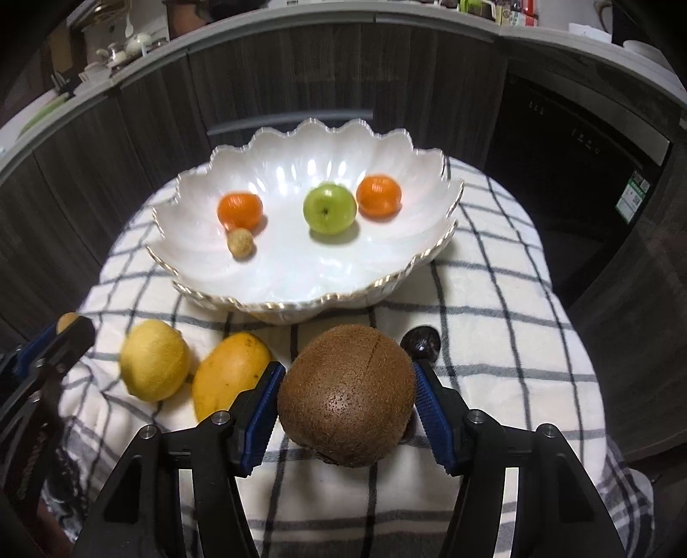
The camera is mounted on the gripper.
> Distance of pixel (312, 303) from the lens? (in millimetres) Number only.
141
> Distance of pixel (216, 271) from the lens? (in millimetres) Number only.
222
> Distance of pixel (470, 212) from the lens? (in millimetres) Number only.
283
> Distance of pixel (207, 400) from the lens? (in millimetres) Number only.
137
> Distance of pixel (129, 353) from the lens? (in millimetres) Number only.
134
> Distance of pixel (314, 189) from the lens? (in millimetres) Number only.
223
